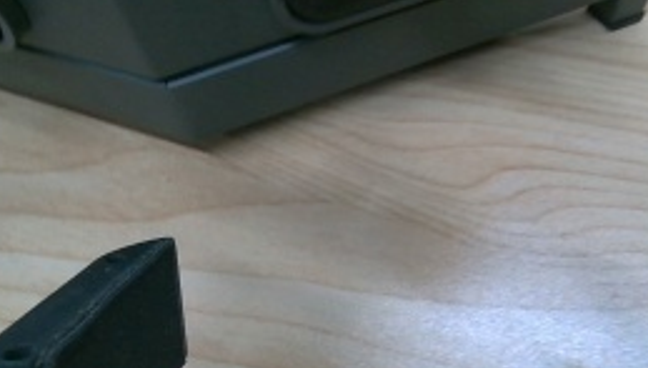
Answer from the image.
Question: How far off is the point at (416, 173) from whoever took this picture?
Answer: Looks like 13.0 cm.

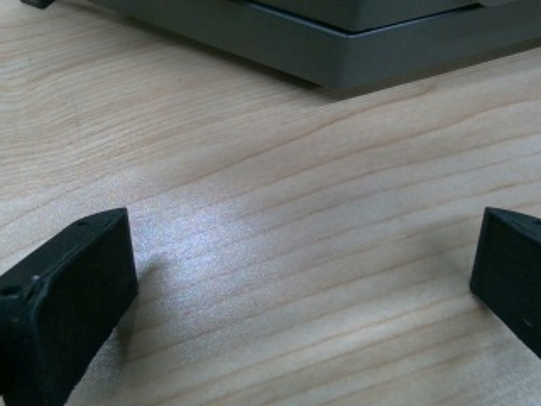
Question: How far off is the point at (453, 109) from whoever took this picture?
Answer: Looks like 16.0 cm.

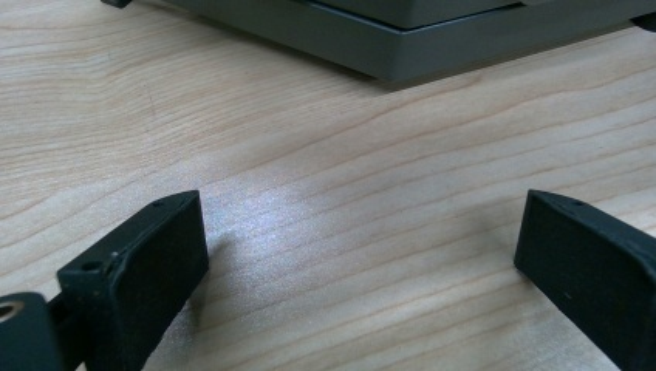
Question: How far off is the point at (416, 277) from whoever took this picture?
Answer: Looks like 12.2 cm.

